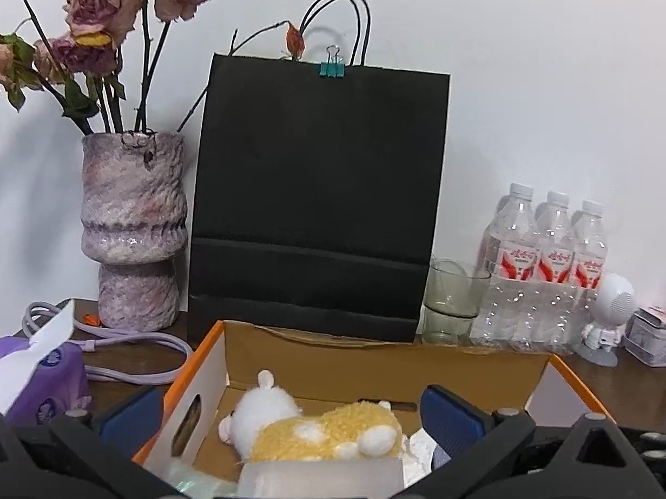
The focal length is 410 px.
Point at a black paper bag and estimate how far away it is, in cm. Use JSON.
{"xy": [317, 175], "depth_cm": 39.6}
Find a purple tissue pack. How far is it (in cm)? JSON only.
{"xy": [56, 388], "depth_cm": 25.4}
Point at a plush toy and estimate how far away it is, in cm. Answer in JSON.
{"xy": [266, 427], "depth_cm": 25.3}
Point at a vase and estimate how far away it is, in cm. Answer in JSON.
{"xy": [134, 203], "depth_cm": 40.4}
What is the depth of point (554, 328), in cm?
49.3
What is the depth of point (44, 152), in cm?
51.3
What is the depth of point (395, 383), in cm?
36.0
